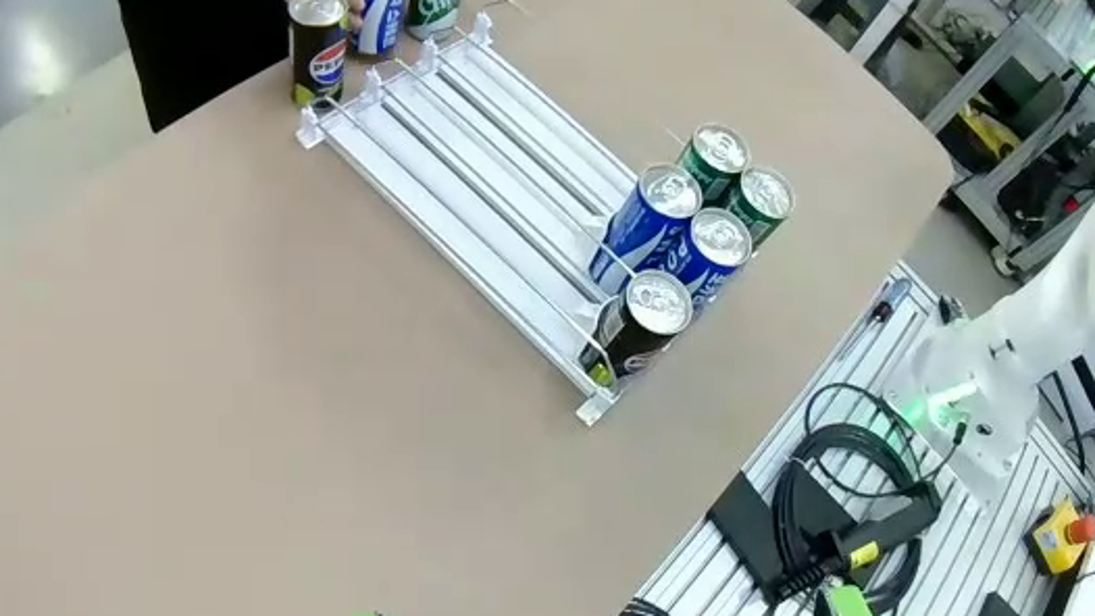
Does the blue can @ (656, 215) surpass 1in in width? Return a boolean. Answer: True
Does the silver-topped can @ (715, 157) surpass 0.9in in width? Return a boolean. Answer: True
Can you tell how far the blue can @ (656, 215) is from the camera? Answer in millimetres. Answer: ~552mm.
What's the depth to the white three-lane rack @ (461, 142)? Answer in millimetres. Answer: ~689mm.
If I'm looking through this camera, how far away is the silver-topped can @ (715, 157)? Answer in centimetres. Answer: ~58.2cm.
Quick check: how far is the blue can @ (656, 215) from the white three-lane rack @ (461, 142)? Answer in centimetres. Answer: ~23.8cm.
